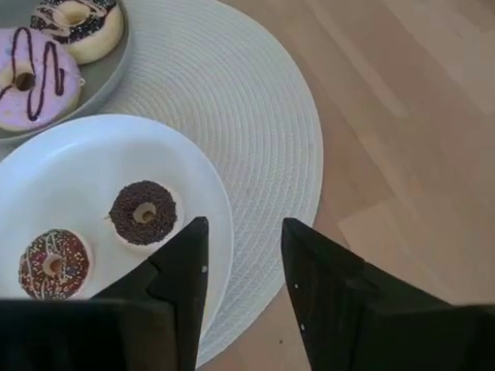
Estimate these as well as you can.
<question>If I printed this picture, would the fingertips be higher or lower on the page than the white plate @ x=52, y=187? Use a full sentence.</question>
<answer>The fingertips are lower in the picture.</answer>
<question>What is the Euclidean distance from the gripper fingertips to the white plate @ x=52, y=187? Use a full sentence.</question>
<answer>The white plate @ x=52, y=187 lies roughly 20.3 cm from the fingertips.</answer>
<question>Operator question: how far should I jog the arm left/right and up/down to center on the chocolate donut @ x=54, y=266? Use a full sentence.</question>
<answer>Along its own axes, the gripper should go toward the chocolate donut @ x=54, y=266 by 11.4 cm left and 7.0 cm down.</answer>
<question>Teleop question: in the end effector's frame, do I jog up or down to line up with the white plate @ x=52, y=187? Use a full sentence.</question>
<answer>To aim directly at the white plate @ x=52, y=187, the end effector must shift, in its own frame, down.</answer>
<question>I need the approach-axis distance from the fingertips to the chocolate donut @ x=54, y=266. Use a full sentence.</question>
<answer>The along-axis distance from the fingertips to the chocolate donut @ x=54, y=266 works out to 8.6 cm.</answer>
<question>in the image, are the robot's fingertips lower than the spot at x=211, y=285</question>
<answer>No.</answer>
